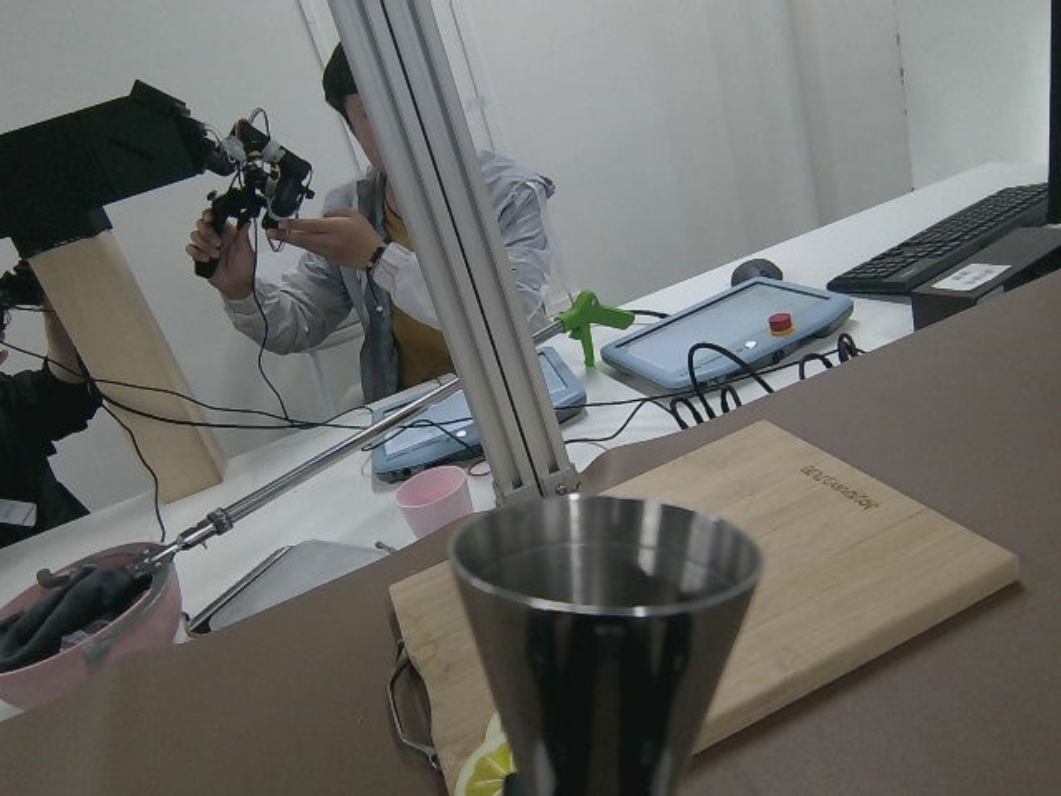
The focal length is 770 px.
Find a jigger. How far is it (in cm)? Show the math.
Pixel: (609, 692)
Endpoints: (478, 645), (731, 645)
Size in pixels = 731 − 478 = 253 px
Actual size ≈ 3.6 cm
Distance from the camera = focal length × actual size ÷ size in pixels = 770 × 3.6 ÷ 253 = 11.0 cm
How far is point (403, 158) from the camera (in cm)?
52.7
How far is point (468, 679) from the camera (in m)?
0.455
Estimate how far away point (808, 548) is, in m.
0.475
